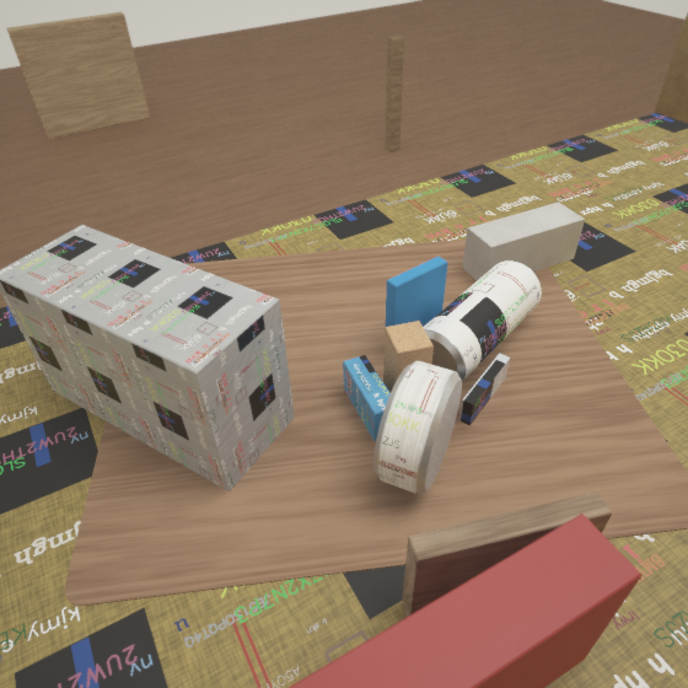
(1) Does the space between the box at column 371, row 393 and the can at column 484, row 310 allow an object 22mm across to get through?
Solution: yes
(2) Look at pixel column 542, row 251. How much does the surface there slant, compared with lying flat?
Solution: roughly 90 degrees
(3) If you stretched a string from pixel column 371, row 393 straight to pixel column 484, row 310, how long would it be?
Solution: roughly 120mm
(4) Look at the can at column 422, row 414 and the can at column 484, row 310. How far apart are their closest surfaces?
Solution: roughly 32mm
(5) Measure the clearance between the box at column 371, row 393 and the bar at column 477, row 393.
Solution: roughly 50mm
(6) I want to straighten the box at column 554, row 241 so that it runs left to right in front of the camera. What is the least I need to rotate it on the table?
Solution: roughly 25 degrees
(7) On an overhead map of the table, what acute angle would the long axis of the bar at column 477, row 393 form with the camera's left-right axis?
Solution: roughly 53 degrees
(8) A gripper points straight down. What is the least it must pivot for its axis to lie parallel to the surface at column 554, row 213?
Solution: roughly 90 degrees
